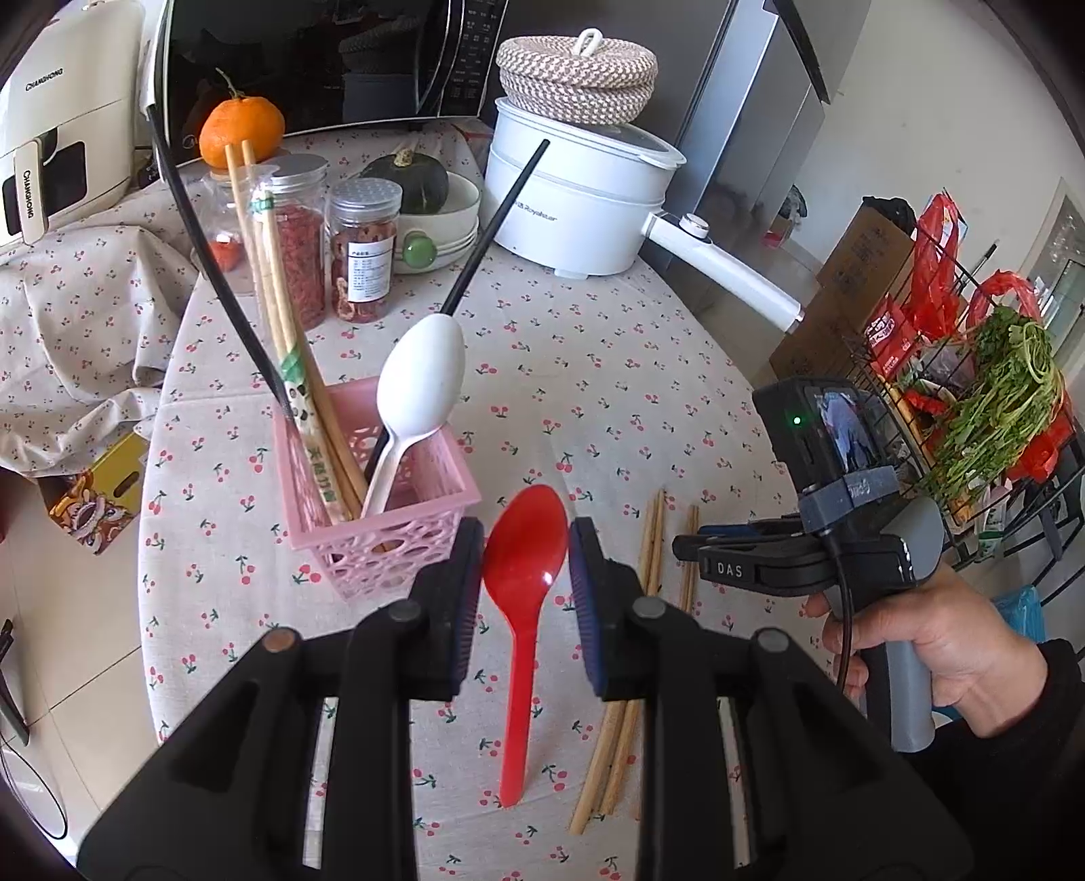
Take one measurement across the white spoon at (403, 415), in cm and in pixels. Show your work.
Physical size ≈ 2.7 cm
Endpoints: (379, 411), (444, 422)
Apparent size = √((444 − 379)² + (422 − 411)²) = 66 px
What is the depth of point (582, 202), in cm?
38.5
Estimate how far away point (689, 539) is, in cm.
25.5
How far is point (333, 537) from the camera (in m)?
0.14
